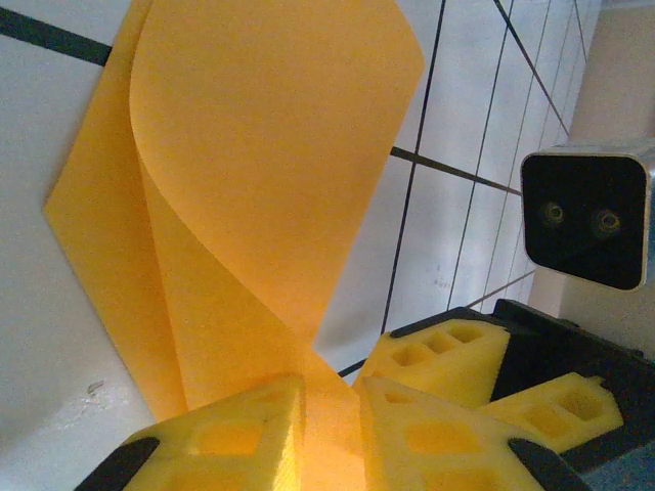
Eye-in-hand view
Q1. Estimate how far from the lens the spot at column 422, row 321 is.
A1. 14.8 centimetres.

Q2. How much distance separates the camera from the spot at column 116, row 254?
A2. 8.6 centimetres.

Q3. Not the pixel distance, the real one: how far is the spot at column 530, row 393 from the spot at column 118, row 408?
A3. 10.5 centimetres.

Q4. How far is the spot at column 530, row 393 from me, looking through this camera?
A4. 10.7 centimetres.

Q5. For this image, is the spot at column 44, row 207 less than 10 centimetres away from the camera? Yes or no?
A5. Yes.

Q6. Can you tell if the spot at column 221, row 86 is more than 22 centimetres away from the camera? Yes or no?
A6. No.

